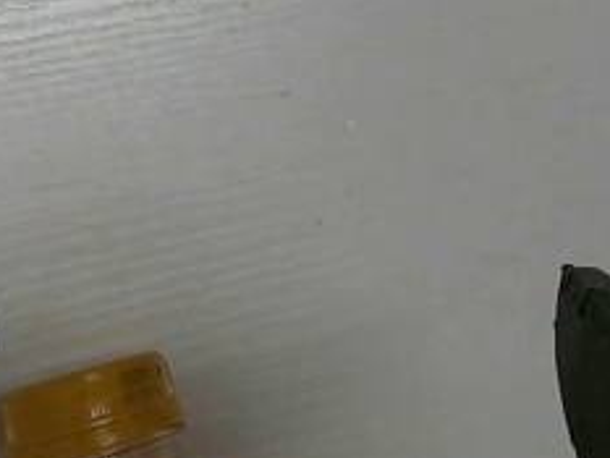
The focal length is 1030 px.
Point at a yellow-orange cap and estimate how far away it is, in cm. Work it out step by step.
Pixel: (64, 422)
Edge pixels: (4, 438), (172, 390)
Size in pixels = √((172 − 4)² + (438 − 390)²) = 175 px
Real size ≈ 3.7 cm
Distance from the camera = focal length × real size ÷ size in pixels = 1030 × 3.7 ÷ 175 = 21.8 cm
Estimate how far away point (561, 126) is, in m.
0.293
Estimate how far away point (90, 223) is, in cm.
25.1
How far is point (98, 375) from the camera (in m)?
0.216
